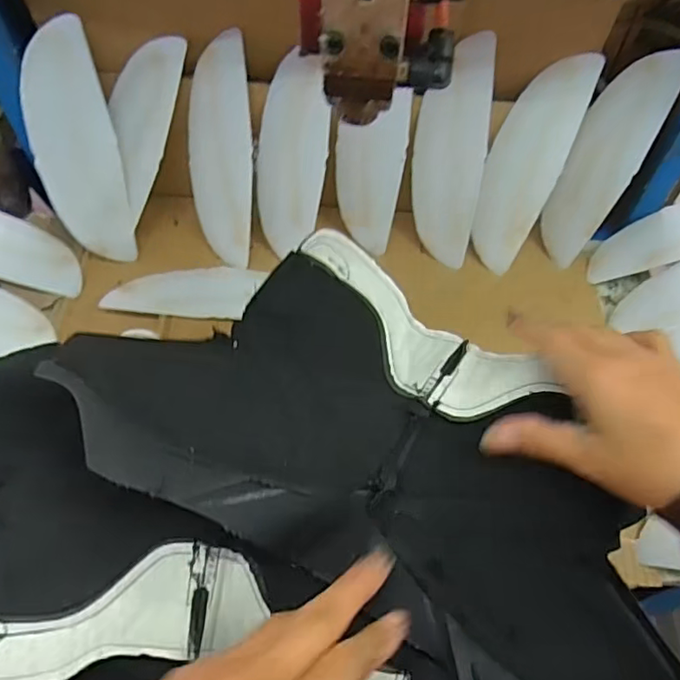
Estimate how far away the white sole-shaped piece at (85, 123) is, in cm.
54.3
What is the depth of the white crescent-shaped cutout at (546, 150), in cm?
58.5
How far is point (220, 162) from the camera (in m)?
0.570
